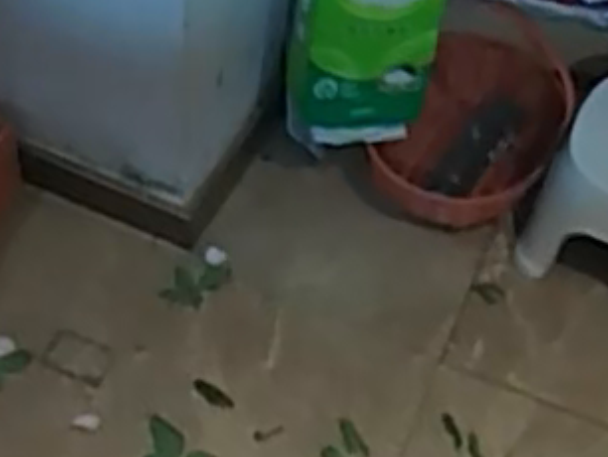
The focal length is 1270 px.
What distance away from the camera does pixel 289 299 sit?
5.011ft

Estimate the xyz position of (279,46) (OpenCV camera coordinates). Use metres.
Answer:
(-0.029, -0.214, 1.483)

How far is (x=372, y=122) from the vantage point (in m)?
1.46

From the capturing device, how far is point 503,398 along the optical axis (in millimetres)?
1428

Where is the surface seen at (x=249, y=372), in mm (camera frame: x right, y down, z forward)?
(-60, 157, 1412)

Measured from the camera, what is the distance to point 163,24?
50.65 inches

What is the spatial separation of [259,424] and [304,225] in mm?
275

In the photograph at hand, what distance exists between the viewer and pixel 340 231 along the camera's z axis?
1552mm

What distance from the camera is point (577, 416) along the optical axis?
1.43 m

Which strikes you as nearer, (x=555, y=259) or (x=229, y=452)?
(x=229, y=452)

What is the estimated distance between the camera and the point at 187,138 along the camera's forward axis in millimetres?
1424

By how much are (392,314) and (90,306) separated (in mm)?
346

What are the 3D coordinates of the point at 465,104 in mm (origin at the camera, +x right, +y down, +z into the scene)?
(212, -162, 1644)

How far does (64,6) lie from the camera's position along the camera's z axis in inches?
50.96

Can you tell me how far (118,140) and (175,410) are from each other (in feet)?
1.01

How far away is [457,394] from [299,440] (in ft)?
0.61

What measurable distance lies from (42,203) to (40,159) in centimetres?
5.2

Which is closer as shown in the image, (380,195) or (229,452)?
(229,452)

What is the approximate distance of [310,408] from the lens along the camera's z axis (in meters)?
1.40

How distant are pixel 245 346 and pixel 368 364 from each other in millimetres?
140
